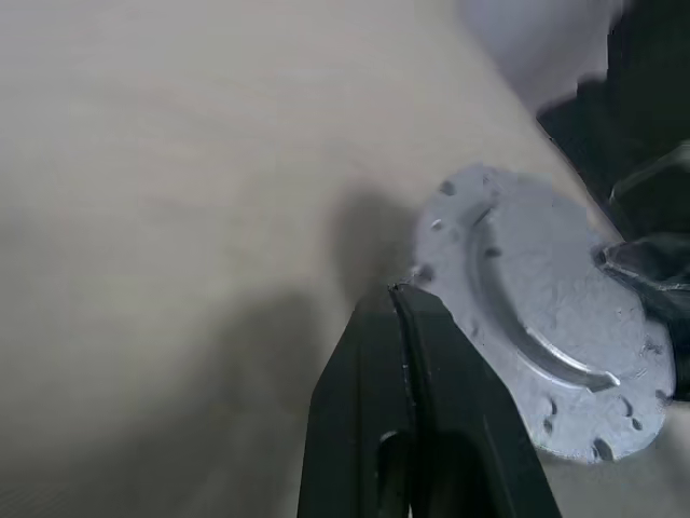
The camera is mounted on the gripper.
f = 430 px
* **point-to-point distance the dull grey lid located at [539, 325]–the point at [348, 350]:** 65 mm
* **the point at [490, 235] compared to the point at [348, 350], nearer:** the point at [348, 350]
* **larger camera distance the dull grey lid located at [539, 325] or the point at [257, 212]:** the point at [257, 212]
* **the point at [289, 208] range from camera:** 154 mm
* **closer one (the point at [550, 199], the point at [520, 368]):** the point at [520, 368]
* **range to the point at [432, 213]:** 132 mm
